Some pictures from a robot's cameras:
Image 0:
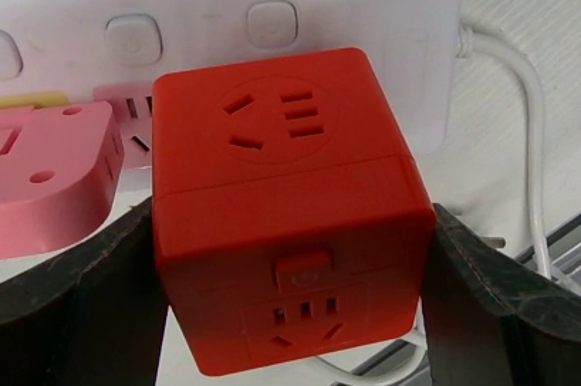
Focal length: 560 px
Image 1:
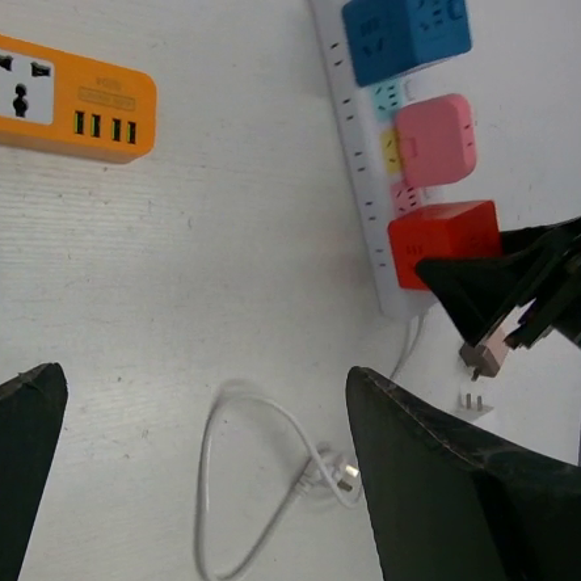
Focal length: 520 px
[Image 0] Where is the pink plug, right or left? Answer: left
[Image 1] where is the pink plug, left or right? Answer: right
